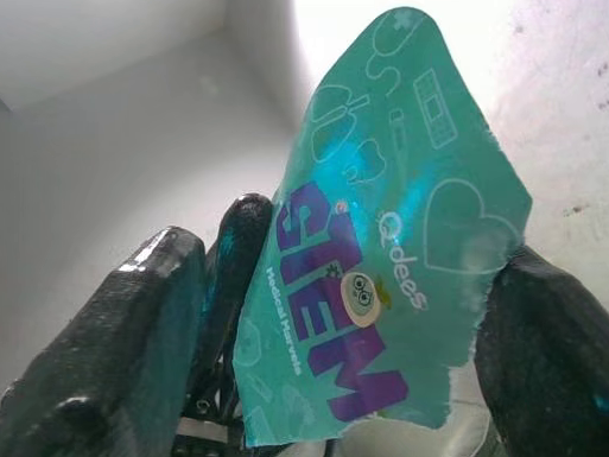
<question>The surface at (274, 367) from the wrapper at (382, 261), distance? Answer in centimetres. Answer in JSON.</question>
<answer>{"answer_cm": 5.2}</answer>
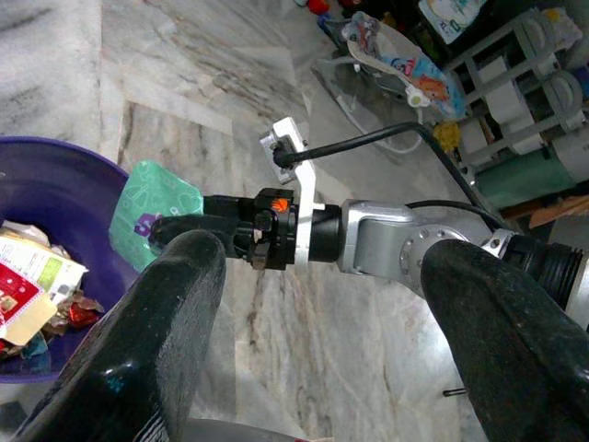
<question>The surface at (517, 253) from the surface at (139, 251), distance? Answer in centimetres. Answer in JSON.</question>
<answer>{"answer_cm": 27.6}</answer>
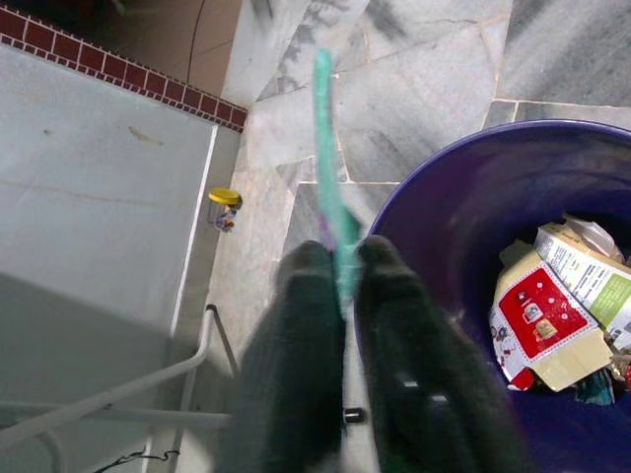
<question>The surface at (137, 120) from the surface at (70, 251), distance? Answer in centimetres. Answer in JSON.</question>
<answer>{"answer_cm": 36.2}</answer>
